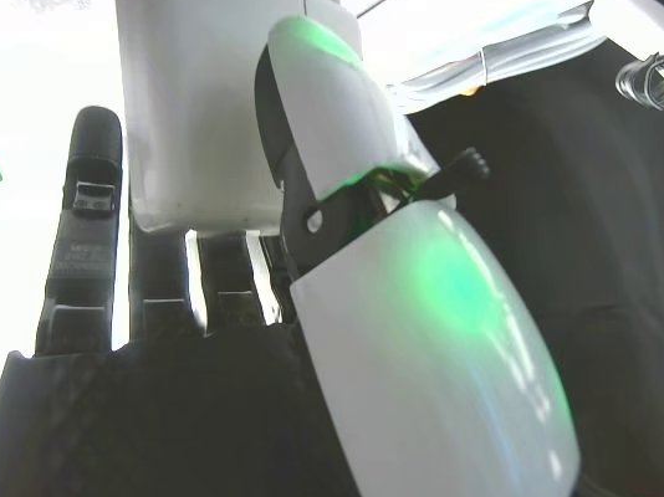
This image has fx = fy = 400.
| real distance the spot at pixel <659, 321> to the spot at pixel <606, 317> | 11.0 cm |
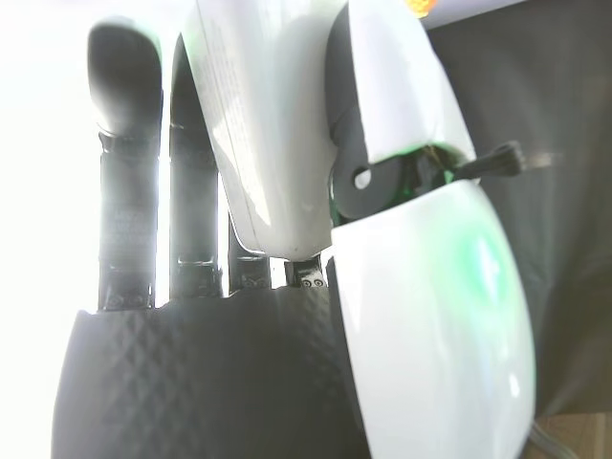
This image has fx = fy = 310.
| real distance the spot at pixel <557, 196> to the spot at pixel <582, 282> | 21.2 cm |
